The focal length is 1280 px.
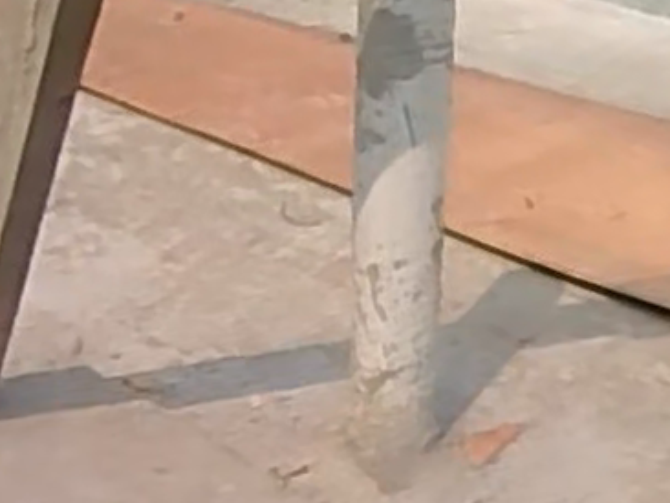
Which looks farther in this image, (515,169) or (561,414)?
(515,169)

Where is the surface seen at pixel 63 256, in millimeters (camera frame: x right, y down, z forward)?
(-320, 6, 1508)

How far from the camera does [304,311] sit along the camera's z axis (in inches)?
53.61

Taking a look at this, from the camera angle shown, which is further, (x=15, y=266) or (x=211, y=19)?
(x=211, y=19)

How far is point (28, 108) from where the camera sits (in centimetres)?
88.6

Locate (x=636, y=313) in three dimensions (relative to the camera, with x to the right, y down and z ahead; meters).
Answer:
(0.330, 0.068, 1.405)

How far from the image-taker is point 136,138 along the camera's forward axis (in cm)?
185.0

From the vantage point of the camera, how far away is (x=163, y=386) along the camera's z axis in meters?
1.281

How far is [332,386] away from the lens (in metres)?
1.244

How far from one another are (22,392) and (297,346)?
0.902 feet

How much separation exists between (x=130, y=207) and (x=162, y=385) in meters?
0.412

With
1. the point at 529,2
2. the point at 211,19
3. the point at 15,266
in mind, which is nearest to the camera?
the point at 15,266

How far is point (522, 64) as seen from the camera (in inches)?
86.61

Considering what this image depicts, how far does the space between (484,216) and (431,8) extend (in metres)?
0.623

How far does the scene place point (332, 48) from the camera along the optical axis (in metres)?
2.204

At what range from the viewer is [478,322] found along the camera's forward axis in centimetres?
137.8

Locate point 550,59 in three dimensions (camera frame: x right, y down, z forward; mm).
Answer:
(372, -332, 2220)

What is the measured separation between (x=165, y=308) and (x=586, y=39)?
47.38 inches

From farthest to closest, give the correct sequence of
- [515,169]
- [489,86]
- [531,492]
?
[489,86]
[515,169]
[531,492]

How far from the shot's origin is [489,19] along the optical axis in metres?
2.444

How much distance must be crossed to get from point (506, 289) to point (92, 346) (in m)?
0.462

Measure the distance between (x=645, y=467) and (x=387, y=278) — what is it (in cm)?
30.4

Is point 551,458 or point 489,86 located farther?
point 489,86
